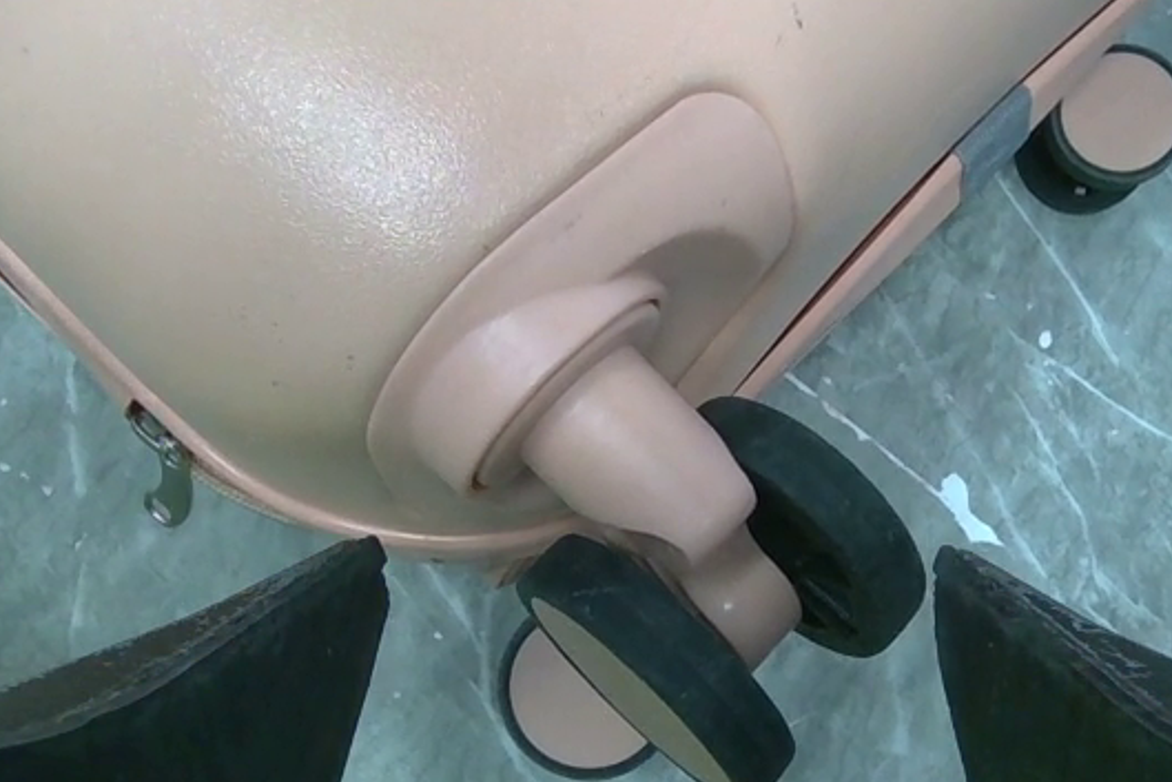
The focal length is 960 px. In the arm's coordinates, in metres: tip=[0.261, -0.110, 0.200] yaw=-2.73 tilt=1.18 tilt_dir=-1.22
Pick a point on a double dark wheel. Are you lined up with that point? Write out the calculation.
Double dark wheel: pixel (639, 643)
Going straight down, the gripper lands at: (654, 563)
Gap right in the image ≈ -0.002 m
Gap up in the image ≈ -0.012 m
Image right, in the arm's axes = (cos(yaw), sin(yaw)) = (cos(-2.73), sin(-2.73)) = (-0.916, -0.400)
Image up, in the arm's axes = (-sin(yaw), cos(yaw)) = (0.400, -0.916)
Move = gap right × image right + gap up × image up = -0.002 × (-0.916, -0.400) + (-0.012) × (0.400, -0.916) = (-0.003, 0.012) m
New position = tip + move = (0.261, -0.110) + (-0.003, 0.012) = (0.258, -0.098) m
Distance to move = √((-0.003)² + 0.012²) = 0.012 m
Lined up (within 0.02 m)? 0.012 < 0.02, so yes
